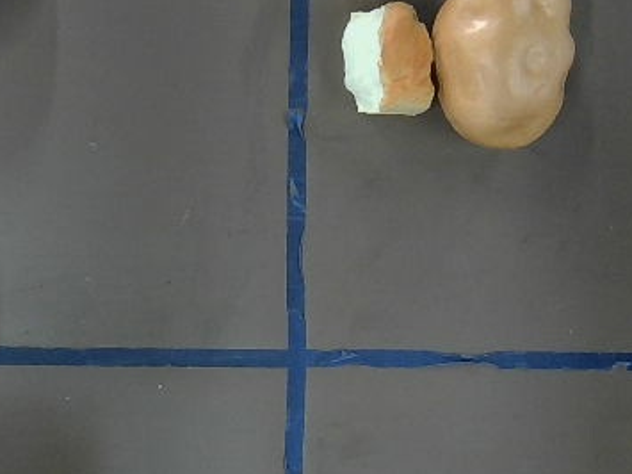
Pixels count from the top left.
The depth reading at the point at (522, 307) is 46 cm.
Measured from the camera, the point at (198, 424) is 45 cm away.
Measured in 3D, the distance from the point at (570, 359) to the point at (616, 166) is 11 cm.
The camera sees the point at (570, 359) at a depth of 46 cm.
